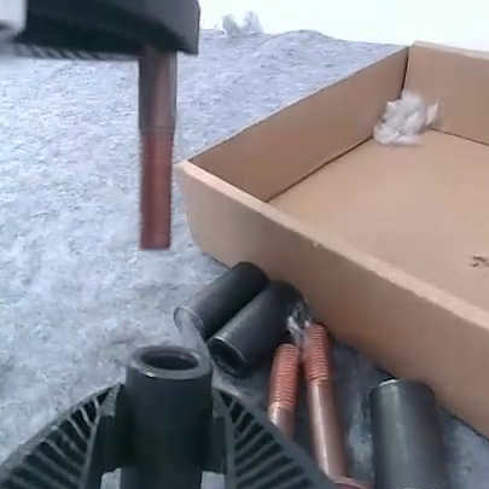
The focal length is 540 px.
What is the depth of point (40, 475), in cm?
9.0
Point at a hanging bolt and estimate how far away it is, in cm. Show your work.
Pixel: (156, 158)
Opposite edges: (154, 249), (158, 51)
Apparent span = sqrt((158 - 154)^2 + (249 - 51)^2) = 198 px
Physical span ≈ 4.6 cm
Depth = focal length * physical span / apparent span = 540 * 4.6 / 198 = 12.5 cm
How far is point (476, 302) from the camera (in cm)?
19.5
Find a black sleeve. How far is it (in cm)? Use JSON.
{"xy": [162, 453], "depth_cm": 10.9}
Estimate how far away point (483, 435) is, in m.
0.15
